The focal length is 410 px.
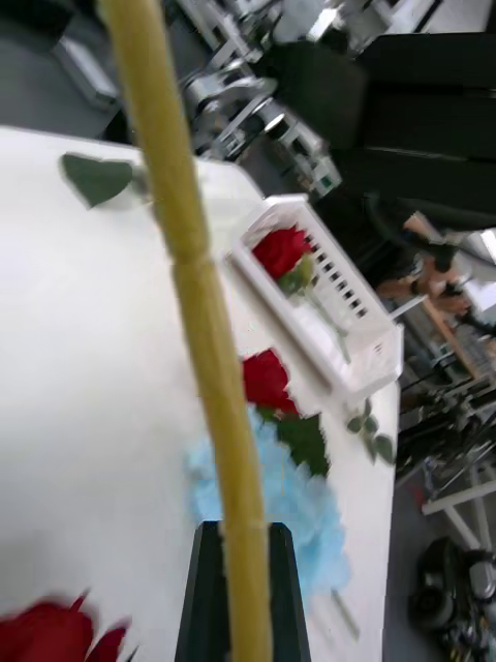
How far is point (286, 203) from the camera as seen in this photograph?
729 millimetres

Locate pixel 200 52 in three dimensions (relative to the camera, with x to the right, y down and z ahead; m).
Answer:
(-0.558, -3.479, 4.998)

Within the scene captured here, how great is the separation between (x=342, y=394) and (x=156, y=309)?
365 mm

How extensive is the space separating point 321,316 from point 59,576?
0.71 m

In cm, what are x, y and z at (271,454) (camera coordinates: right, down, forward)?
(2.2, 10.5, 34.3)

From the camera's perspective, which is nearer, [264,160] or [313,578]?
[313,578]

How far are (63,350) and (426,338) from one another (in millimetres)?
3423

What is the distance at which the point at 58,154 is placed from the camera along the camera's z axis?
1.627ft

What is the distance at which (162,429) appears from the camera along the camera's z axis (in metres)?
0.38

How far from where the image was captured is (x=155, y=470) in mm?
353

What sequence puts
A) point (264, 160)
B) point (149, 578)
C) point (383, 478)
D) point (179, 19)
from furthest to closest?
point (179, 19) > point (264, 160) > point (383, 478) > point (149, 578)

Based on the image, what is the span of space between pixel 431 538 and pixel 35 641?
287.8 cm

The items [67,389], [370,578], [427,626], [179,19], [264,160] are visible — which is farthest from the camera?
[179,19]

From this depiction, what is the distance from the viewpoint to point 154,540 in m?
0.32

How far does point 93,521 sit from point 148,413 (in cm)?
11.2

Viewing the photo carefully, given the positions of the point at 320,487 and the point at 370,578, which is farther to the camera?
the point at 370,578

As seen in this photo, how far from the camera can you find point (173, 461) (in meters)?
0.37

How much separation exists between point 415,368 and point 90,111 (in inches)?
151.70

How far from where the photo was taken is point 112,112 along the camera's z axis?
2.39m

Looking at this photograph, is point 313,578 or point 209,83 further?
point 209,83

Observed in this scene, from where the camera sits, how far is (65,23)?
2266 millimetres

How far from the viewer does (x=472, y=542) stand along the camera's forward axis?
2.50 m

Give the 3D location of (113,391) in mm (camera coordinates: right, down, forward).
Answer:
(-119, 54, 365)
